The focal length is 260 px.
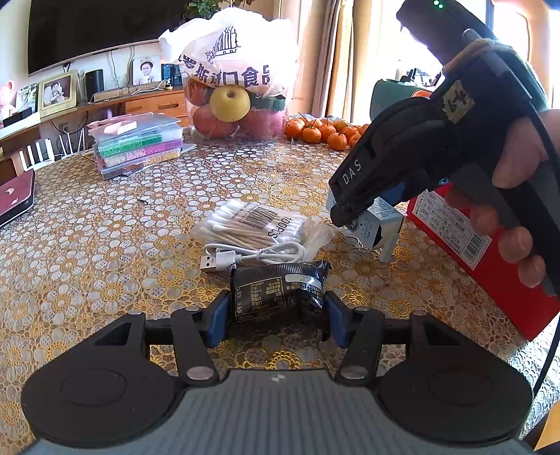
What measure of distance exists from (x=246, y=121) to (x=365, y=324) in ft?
1.329

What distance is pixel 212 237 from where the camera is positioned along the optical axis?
0.198m

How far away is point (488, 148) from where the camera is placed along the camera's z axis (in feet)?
0.279

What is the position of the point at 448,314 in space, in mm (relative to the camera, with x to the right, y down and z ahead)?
(134, 64, 165)

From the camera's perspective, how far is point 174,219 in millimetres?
244

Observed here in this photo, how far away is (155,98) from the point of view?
1.208 meters

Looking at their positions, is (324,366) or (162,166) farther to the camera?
(162,166)

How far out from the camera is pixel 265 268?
0.468ft

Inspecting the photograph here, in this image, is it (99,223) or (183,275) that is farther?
(99,223)

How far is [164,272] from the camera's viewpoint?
0.187 metres

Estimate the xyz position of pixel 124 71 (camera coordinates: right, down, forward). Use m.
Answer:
(-1.013, -1.066, 1.273)

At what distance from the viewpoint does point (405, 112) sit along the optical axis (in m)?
0.095

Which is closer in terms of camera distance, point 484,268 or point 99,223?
point 484,268

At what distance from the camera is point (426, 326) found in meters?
0.080

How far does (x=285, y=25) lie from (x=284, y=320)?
0.575m

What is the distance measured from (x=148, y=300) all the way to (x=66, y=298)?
0.248 feet

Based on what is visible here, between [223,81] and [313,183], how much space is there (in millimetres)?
214

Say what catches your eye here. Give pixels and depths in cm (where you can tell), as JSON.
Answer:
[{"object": "coiled white USB cable", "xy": [252, 257]}, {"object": "black snack packet", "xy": [278, 292], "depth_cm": 13.0}, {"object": "gold lace tablecloth", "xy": [105, 245]}]
